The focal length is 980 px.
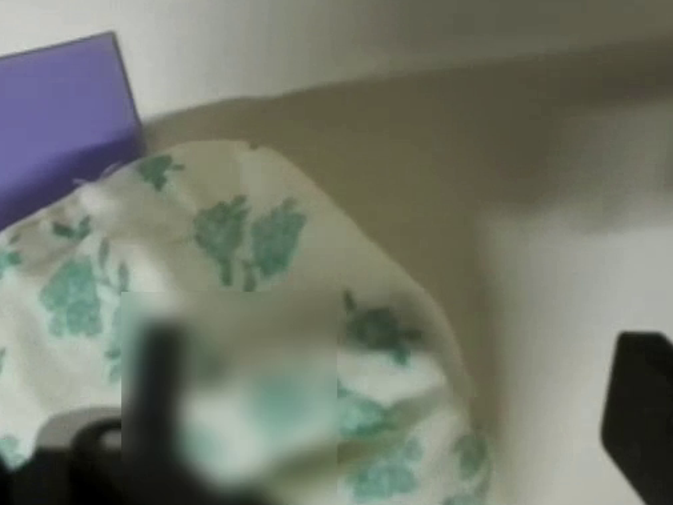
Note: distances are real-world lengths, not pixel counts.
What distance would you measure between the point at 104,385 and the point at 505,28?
0.110 meters

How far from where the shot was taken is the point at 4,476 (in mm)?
109

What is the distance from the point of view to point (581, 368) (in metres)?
0.237

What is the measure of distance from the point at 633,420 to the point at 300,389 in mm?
53

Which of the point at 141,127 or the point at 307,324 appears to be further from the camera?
the point at 141,127

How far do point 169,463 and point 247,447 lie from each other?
0.060 m

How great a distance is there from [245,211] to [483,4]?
0.069 metres

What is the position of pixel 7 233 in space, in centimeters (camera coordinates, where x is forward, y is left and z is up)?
(19.0, 6.6, 0.4)

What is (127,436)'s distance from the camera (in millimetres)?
118

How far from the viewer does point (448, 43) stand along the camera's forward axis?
210 mm

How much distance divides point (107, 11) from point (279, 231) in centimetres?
6.8

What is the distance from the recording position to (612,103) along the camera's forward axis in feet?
0.708

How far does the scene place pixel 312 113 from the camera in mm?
214

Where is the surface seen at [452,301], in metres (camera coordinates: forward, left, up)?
(0.230, -0.026, -0.011)

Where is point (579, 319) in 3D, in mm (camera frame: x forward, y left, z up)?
(233, -55, -15)

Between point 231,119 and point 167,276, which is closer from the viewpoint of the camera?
point 167,276

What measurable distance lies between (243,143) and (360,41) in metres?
0.034

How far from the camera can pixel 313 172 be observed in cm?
21.8

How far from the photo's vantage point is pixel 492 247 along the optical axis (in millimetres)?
226

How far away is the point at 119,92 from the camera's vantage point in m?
0.211

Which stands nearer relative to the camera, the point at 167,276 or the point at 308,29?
the point at 167,276
